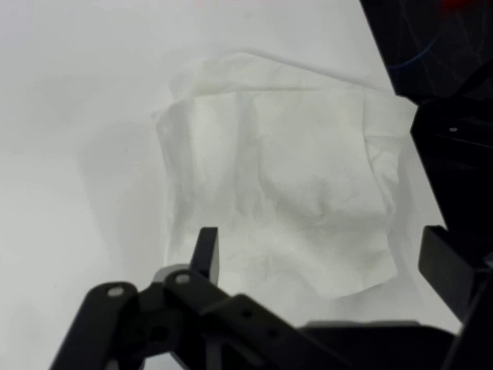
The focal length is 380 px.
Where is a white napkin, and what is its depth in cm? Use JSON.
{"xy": [283, 137], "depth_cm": 20.0}
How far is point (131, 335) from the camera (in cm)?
10.6
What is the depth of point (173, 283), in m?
0.113
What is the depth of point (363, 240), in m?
0.209
